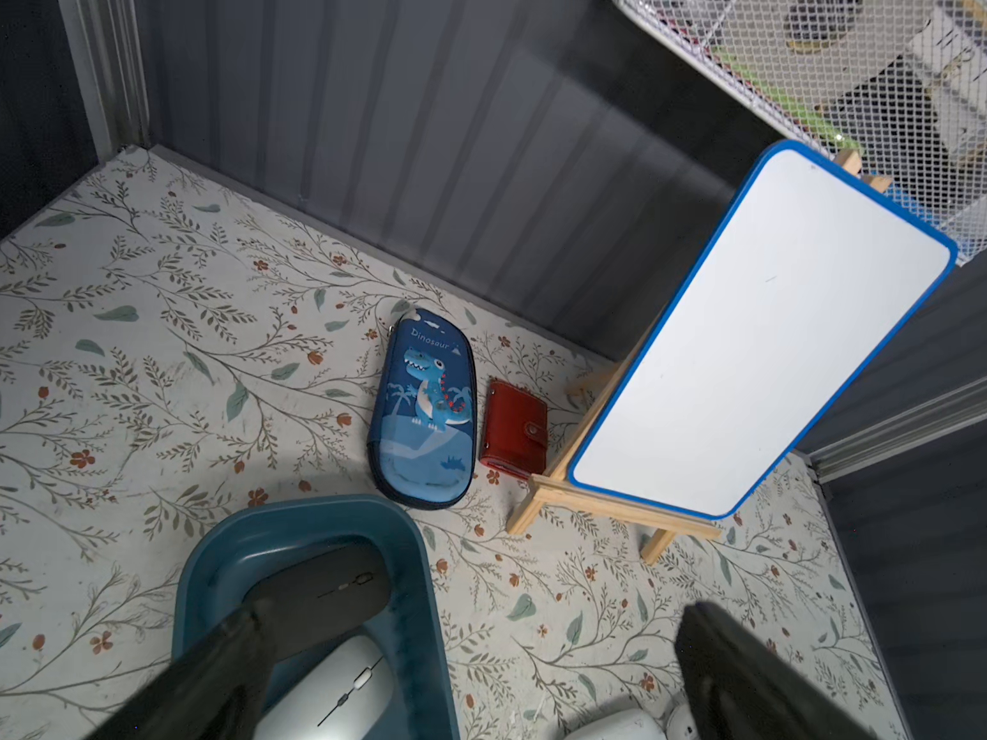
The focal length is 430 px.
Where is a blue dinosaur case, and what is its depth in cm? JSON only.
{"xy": [426, 415], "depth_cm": 43.8}
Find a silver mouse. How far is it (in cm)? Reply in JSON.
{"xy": [327, 712], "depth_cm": 29.4}
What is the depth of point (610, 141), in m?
0.469
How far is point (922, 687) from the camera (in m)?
0.599
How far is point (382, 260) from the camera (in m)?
0.575
